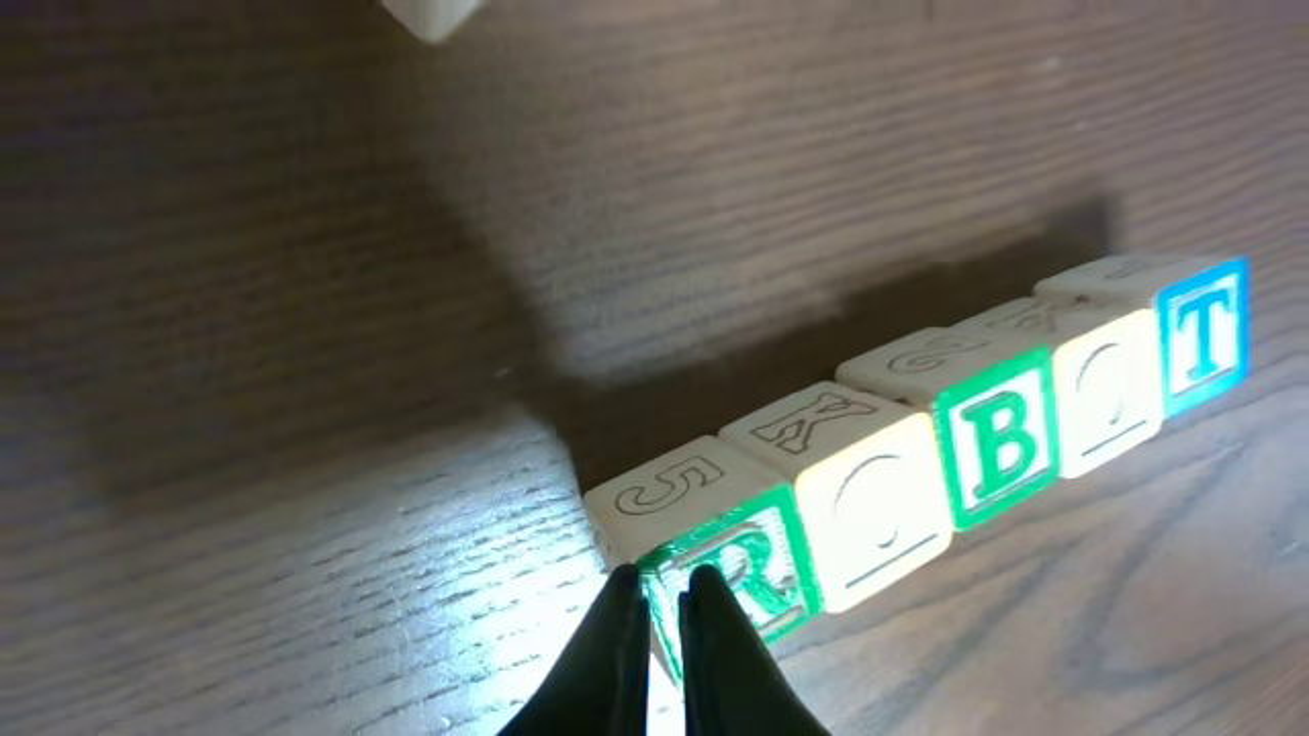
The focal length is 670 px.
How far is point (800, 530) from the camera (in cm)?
10.9
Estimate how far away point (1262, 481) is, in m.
0.216
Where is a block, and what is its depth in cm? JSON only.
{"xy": [1193, 289], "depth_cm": 14.0}
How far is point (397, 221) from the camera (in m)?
0.108
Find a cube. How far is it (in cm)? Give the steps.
Position in the image: (1101, 338)
Edge pixels: (1038, 299), (1140, 440)
Apparent span = sqrt((1140 - 1038)**2 + (440 - 299)**2) = 174 px
True span ~ 3.6 cm
Depth = focal length * true span / apparent span = 670 * 3.6 / 174 = 13.9 cm
